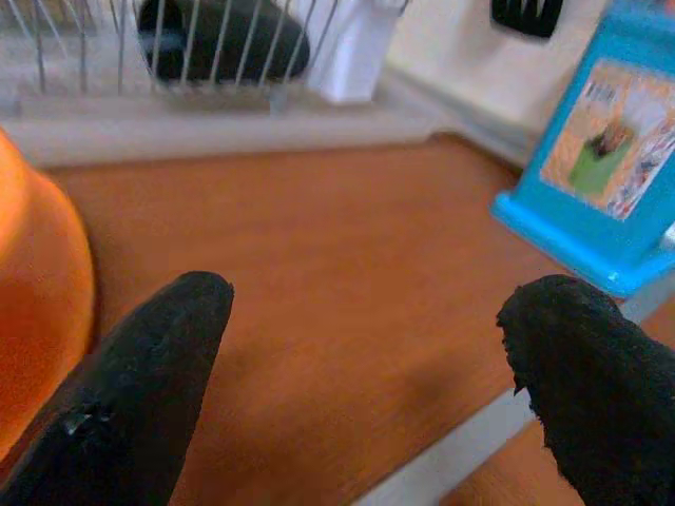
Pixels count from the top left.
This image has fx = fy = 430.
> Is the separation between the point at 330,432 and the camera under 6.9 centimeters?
No.
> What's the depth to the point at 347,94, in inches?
15.0 inches.
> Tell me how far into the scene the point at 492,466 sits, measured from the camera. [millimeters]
147 millimeters.
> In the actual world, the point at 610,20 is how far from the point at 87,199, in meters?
0.309 meters.
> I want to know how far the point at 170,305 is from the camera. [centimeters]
7.7 centimeters.
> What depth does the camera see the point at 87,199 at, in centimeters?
21.1 centimeters.
